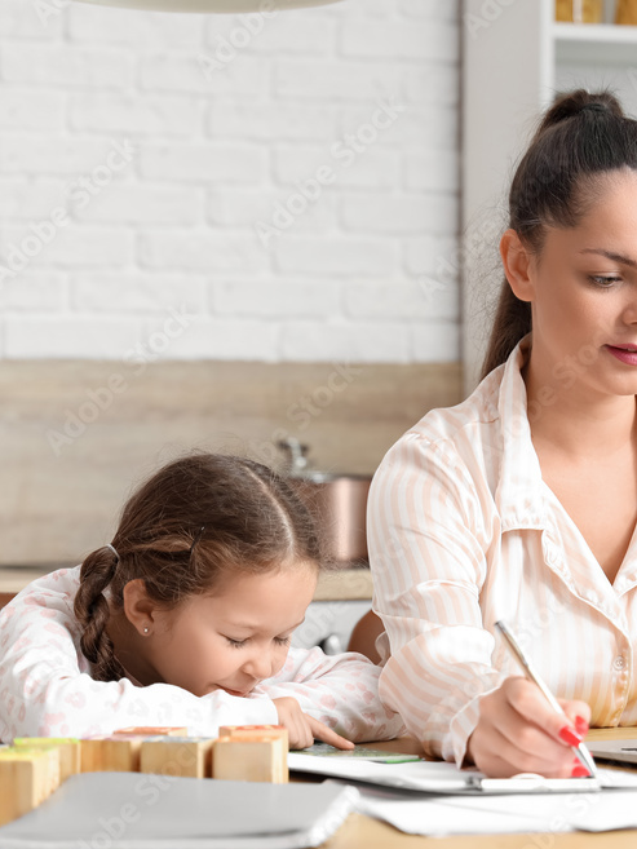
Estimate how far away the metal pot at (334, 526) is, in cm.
440.8
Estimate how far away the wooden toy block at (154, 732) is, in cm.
258.1
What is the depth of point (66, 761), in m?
2.520
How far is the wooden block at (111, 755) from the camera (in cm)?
252.9
